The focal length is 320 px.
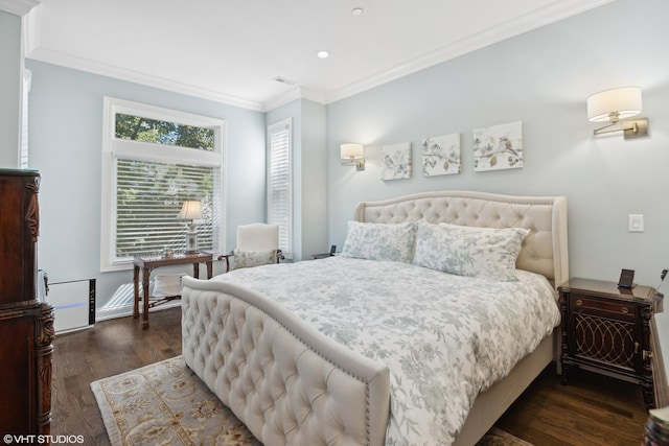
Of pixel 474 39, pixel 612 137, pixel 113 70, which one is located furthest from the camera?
pixel 113 70

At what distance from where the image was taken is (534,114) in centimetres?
277

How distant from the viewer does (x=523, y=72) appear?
9.32ft

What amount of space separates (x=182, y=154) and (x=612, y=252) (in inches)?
180

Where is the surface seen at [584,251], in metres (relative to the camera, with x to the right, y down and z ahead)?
(1.95, 0.22, 2.54)

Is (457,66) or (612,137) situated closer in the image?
(612,137)

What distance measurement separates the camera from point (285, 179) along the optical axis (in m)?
4.70

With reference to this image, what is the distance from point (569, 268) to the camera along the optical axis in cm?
261

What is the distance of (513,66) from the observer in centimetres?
289

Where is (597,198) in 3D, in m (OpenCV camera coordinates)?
(2.00, -0.18, 2.47)

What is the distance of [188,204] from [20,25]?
2.04m

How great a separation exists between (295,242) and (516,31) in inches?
131

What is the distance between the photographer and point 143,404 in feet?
6.69

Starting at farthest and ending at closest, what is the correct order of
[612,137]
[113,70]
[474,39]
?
[113,70]
[474,39]
[612,137]

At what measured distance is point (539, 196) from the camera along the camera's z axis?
8.93 ft

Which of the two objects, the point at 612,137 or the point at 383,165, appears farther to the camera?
the point at 383,165

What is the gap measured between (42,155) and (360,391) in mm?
3944

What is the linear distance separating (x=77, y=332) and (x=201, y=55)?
10.2ft

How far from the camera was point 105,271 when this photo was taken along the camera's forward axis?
3.67m

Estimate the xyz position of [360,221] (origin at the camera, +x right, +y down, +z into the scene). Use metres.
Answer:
(0.31, -0.01, 3.96)

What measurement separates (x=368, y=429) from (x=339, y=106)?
13.6 feet

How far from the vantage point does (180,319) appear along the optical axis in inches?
148
